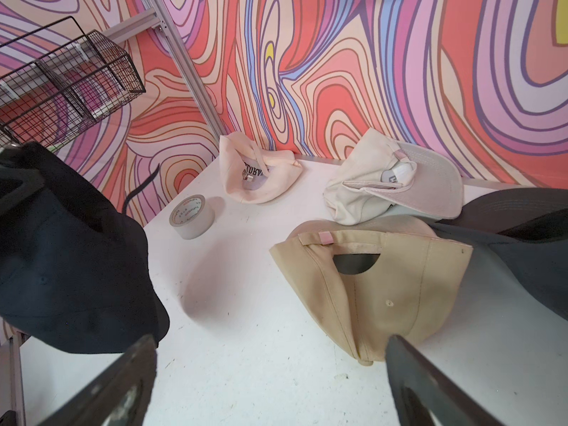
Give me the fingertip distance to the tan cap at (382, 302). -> roughly 24.4 cm
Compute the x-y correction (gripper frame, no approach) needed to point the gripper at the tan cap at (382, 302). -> right: 13.2 cm; down: 13.5 cm
